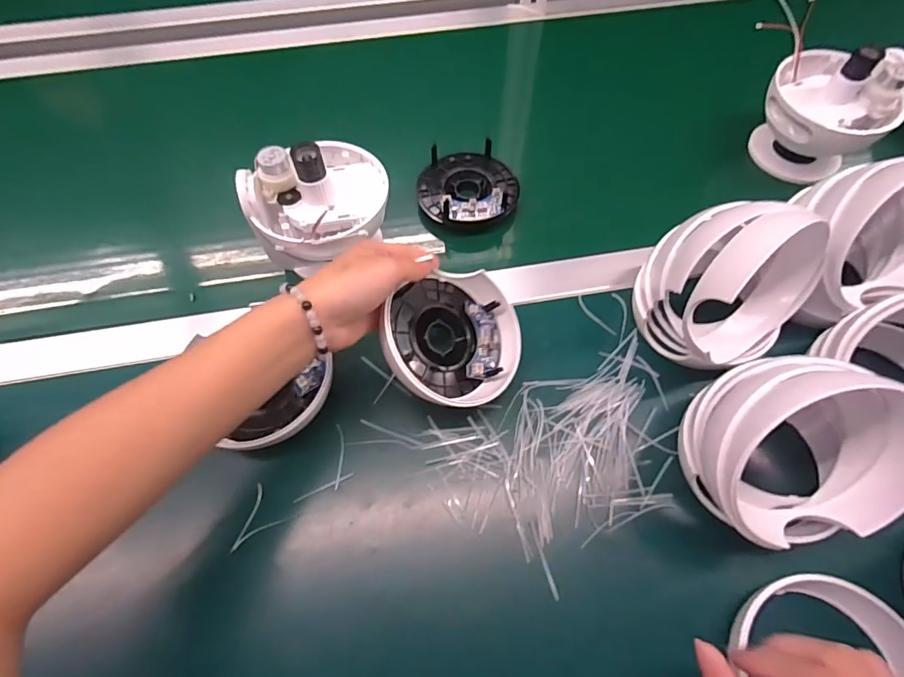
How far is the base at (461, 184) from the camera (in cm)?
47.2
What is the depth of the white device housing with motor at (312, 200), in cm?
38.9
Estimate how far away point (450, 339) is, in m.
0.36
